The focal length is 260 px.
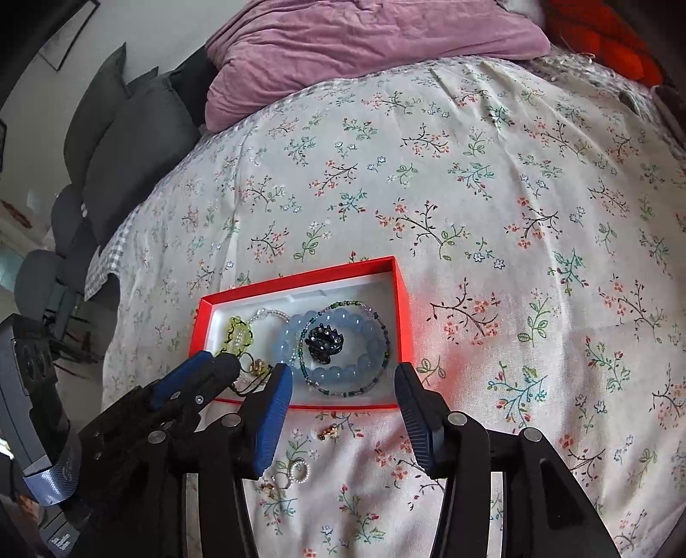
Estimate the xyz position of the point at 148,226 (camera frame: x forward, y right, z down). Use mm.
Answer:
(473, -456, -175)

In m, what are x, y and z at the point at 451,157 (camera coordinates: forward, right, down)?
(0.233, 0.113, -0.152)

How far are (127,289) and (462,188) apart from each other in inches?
28.29

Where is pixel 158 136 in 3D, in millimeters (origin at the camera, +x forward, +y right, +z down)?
(525, -554, -493)

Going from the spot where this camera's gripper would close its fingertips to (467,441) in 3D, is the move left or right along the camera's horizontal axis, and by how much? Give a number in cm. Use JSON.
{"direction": "right", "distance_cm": 3.4}

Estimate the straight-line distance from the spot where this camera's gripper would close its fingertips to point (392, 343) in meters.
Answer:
0.043

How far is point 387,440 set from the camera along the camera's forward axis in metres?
0.166

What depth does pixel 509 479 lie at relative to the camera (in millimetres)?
54

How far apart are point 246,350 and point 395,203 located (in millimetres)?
188

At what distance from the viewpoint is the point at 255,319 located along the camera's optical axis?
210 mm

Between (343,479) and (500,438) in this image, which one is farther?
(343,479)

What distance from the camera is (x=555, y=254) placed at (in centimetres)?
16.3

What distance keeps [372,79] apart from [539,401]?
472 mm

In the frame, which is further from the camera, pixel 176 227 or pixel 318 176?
pixel 176 227

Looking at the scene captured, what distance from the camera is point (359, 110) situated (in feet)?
0.930

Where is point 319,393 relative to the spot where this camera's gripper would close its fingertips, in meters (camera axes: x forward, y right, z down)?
(0.033, -0.017, 0.022)

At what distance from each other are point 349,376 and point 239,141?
431mm

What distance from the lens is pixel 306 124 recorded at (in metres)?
0.311

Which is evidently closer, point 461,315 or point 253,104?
point 461,315

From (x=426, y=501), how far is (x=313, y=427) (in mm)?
104

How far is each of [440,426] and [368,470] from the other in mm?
123

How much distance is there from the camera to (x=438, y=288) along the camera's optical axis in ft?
0.652

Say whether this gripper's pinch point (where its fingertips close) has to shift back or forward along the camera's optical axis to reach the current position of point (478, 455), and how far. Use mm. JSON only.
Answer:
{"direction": "back", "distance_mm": 73}

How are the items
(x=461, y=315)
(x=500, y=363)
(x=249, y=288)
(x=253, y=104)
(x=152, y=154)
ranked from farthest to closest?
(x=152, y=154) > (x=253, y=104) > (x=249, y=288) > (x=461, y=315) > (x=500, y=363)

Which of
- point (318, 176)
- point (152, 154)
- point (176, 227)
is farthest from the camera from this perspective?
point (152, 154)

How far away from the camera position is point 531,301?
0.160 metres

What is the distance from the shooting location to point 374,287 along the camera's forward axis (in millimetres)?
175
